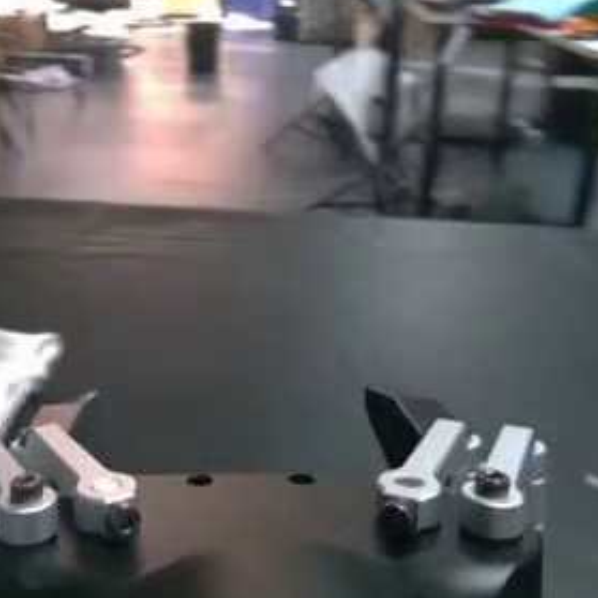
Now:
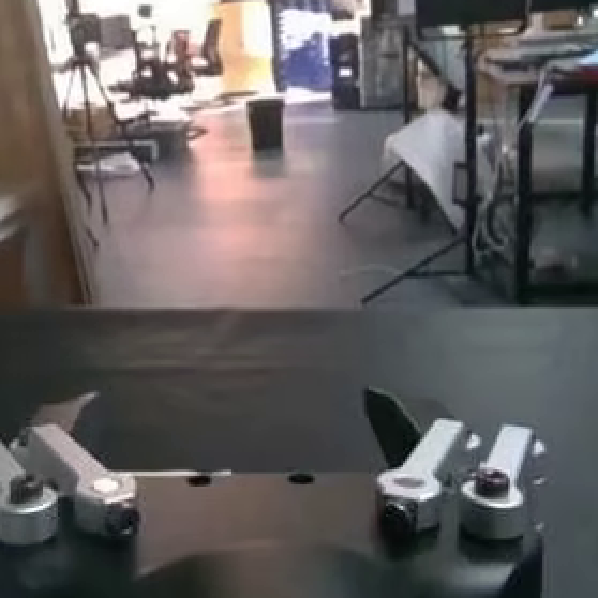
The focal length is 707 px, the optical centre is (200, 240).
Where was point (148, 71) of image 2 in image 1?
out of view
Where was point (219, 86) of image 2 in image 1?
[162, 6]
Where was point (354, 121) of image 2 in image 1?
[290, 52]
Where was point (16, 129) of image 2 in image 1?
out of view
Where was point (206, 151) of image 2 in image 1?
[141, 70]
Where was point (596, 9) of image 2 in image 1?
out of view
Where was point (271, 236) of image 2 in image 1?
[195, 159]
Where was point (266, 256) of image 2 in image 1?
[187, 178]
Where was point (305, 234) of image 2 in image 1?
[227, 160]
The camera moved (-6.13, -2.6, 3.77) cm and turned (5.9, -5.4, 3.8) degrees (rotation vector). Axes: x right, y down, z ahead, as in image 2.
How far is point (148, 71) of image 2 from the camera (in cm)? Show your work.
In image 1: out of view, so can't triangulate
Depth ≈ 608.3 cm
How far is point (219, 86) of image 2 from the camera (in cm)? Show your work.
In image 1: (162, 6)
Lens distortion: small
Without the rotation = (162, 6) rotated by (-5.9, 5.4, -3.8) degrees = (216, 85)
Shift in x = 216 − 219 = -3 px, too small to triangulate
Depth ≈ 649.0 cm
